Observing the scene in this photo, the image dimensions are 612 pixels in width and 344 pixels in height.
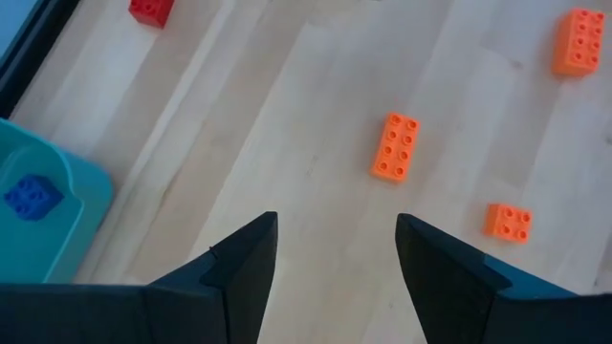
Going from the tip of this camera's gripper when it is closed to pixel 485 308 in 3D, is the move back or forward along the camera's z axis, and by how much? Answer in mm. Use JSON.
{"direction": "back", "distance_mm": 49}

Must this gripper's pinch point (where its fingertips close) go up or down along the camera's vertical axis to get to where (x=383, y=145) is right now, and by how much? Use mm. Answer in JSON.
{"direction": "up", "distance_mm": 48}

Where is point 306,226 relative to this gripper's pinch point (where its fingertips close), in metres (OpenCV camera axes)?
(-0.013, 0.033, 0.202)

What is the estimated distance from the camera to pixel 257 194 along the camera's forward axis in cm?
31.6

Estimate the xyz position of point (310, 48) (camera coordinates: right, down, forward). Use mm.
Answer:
(2, -139, 338)

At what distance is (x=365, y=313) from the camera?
0.986 feet

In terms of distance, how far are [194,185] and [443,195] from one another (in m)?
0.255

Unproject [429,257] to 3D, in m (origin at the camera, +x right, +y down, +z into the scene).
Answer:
(0.032, 0.022, 0.081)

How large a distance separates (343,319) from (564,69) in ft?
1.138

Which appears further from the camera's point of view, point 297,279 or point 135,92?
point 135,92

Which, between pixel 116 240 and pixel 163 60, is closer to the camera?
pixel 116 240

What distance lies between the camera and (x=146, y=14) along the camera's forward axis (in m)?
0.323

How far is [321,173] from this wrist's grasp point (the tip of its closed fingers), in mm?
210

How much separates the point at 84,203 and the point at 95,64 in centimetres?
16.8

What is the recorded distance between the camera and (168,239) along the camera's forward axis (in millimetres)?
309

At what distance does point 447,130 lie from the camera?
325 mm

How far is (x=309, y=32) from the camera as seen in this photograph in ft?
1.116

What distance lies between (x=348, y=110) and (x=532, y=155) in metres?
0.198

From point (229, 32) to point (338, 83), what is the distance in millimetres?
133

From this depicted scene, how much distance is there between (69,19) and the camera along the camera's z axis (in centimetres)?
34.2

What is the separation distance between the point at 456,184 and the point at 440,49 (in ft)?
0.492

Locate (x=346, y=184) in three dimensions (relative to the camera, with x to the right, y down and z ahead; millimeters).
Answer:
(39, 10, 317)

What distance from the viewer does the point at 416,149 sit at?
0.323 meters

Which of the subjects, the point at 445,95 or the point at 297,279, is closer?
the point at 297,279

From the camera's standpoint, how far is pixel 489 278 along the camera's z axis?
0.063 meters
